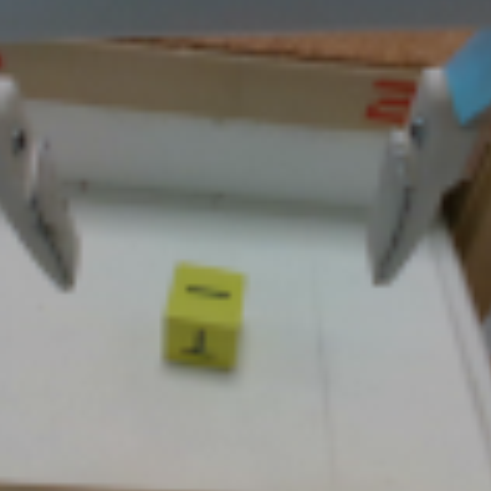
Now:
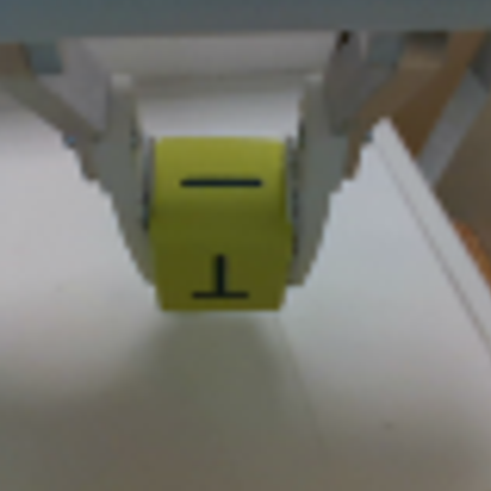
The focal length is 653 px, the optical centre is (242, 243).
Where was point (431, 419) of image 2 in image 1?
[408, 478]
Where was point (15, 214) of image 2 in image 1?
[160, 270]
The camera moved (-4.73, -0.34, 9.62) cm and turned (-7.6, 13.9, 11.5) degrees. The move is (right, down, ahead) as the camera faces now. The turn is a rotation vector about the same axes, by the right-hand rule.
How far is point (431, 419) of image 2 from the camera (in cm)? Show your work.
Same point in image 1: (408, 478)
Lens distortion: small
Corrected for the turn = (408, 478) rotated by (7.6, -13.9, -11.5) degrees = (276, 358)
Parallax in x = 276 - 431 = -155 px
Pixels from centre = 276 - 242 = 34 px
Depth = (focal length × move right - pixels from centre × move ahead) / parallax = (653 × (-4.73) - 34 × 9.62) / (-155) = (-3088.69 - 327.08) / (-155) = -3415.77 / (-155) = 22.0 cm
